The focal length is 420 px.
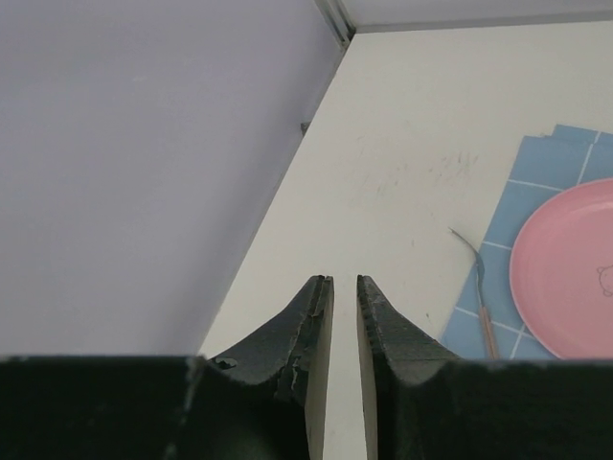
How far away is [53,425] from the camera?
3.3 cm

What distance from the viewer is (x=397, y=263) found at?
0.510 meters

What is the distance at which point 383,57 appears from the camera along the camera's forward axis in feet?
2.216

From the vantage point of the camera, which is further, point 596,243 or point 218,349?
point 218,349

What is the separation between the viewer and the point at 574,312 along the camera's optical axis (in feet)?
1.242

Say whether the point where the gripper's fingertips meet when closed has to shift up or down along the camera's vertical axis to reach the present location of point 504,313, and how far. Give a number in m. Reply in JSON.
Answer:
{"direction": "down", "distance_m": 0.069}

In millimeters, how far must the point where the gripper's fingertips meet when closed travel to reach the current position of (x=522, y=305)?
328

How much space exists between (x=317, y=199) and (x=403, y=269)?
184 mm

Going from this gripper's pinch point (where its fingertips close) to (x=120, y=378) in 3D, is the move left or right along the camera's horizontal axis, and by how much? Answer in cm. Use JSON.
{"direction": "left", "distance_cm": 2.8}

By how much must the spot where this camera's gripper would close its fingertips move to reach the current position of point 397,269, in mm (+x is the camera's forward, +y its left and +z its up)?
(357, -100, -30)

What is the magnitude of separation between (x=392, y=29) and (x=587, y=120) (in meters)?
0.369

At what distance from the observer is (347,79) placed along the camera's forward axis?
70.1 cm

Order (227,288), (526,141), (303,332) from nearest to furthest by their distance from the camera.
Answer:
(303,332) < (526,141) < (227,288)

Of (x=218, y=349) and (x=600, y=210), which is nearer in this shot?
(x=600, y=210)

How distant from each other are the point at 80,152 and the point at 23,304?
177 mm

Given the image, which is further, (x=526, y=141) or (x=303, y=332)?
(x=526, y=141)

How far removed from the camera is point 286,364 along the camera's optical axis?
0.235 feet

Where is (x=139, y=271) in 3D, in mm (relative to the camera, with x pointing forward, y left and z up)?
(578, 222, -56)

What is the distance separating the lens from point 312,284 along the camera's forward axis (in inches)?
5.16

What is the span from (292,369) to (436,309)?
42.3 centimetres

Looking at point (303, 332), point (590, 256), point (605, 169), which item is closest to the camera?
point (303, 332)

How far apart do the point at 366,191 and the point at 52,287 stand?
40.0 centimetres

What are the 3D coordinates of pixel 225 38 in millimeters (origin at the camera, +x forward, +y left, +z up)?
(593, 111, 266)

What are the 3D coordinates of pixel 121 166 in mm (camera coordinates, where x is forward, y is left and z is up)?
(527, 223, 77)

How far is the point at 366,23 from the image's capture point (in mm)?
720

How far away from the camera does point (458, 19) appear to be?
618 millimetres

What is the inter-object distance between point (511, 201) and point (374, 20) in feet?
1.392
